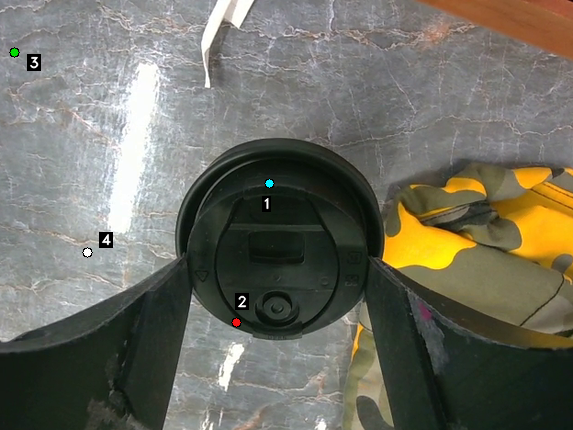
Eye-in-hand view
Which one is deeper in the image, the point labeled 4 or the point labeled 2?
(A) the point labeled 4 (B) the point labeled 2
A
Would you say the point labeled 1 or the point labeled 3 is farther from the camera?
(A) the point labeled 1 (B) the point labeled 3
B
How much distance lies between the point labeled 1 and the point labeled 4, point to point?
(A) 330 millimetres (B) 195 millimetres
B
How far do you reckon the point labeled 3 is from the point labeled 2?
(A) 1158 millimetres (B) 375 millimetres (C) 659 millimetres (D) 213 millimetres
D
